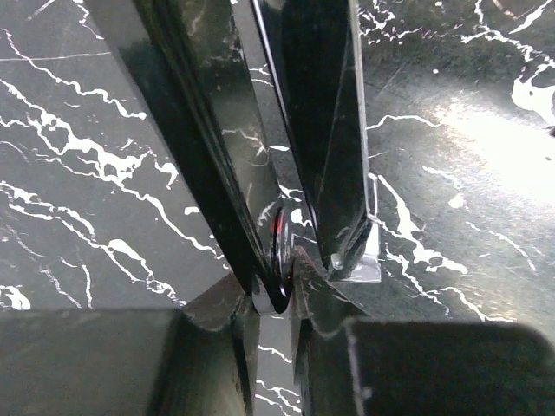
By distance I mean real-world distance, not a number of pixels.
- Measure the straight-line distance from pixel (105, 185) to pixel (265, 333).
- Roughly 0.15 m.
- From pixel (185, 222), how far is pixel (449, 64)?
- Roughly 0.17 m.
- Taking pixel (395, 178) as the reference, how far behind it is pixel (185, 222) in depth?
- Roughly 0.04 m.
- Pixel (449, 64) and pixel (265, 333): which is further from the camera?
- Pixel (265, 333).
